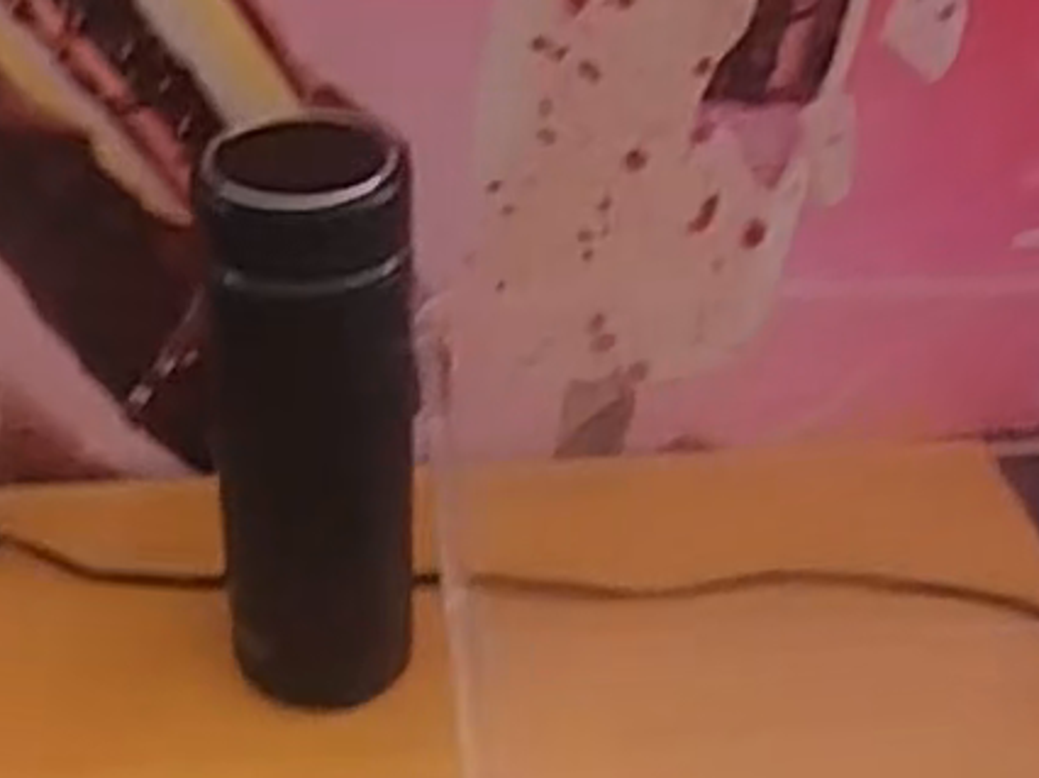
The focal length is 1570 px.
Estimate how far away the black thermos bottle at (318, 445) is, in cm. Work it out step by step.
Edge pixels: (303, 114), (314, 708)
True span ≈ 20.0 cm
Span in pixels = sqrt((314 - 303)^2 + (708 - 114)^2) = 594 px
Depth = focal length * true span / span in pixels = 1570 * 20.0 / 594 = 52.9 cm
